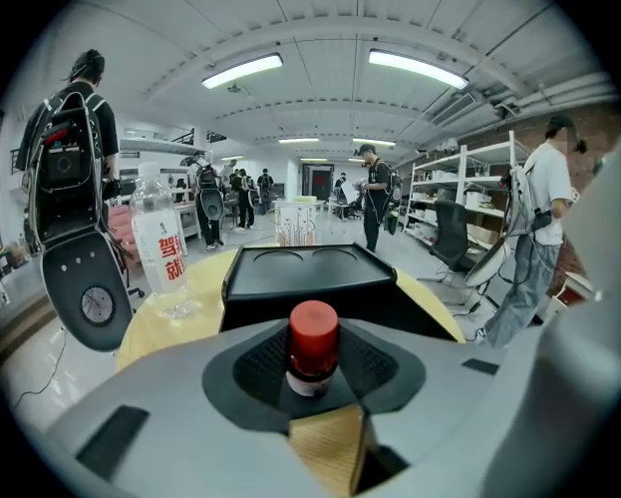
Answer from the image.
pixel x=286, y=253 depth estimate (millimeters):
267
sensor-to-black box near x=306, y=273 distance (millimeters):
214
est. distance the black box near x=306, y=273 to pixel x=262, y=268 (millimeters):
66
distance from pixel x=248, y=153 to pixel x=286, y=253 (millimeters):
5747
far object pixel x=248, y=153 vs pixel x=241, y=294:
pixel x=248, y=153
pixel x=392, y=248 z-depth (millimeters):
2784
pixel x=421, y=216 farther than pixel x=262, y=268 by (millimeters):
2949
